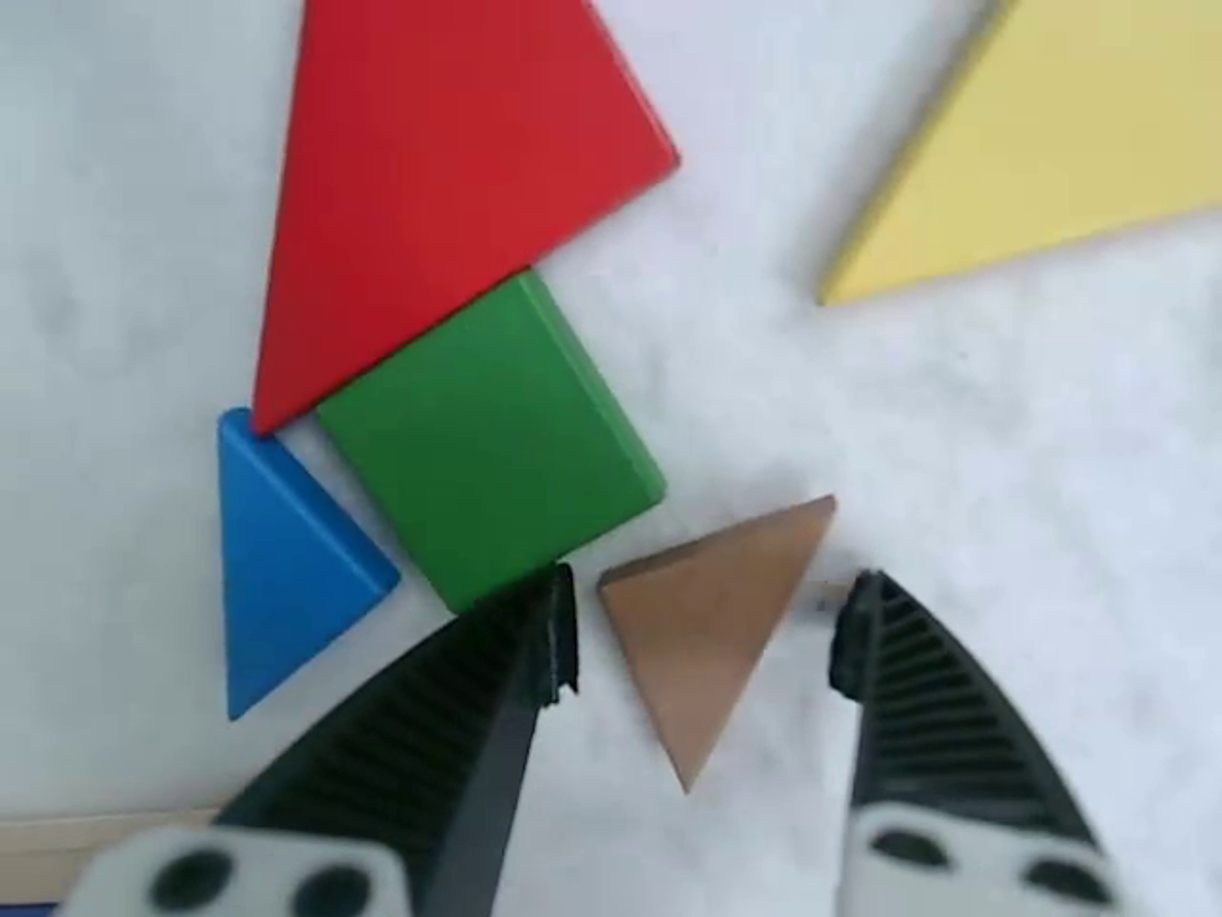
(1) If the arm slides the small blue triangle located at (287, 564) to the left in the image, does that move it toward or away from the yellow triangle located at (1053, 153)?
Solution: away from
(2) A vertical partition drawn in the image halfway between the red triangle located at (440, 172) and the brown triangle located at (709, 610) splits the picture in two. Which part holds the brown triangle located at (709, 610): left or right?
Solution: right
(3) A person stands in front of the camera, facing it. Which of their hands, right or left, is farther from the yellow triangle located at (1053, 153)?
Solution: right
(4) If the image were flipped top to bottom before planning, on which side, left or right, would the small blue triangle located at (287, 564) appear?
Solution: left
(5) If the picture were mirrored top-to-bottom, would the brown triangle located at (709, 610) then sit nearer the top edge than the red triangle located at (440, 172)?
Solution: yes
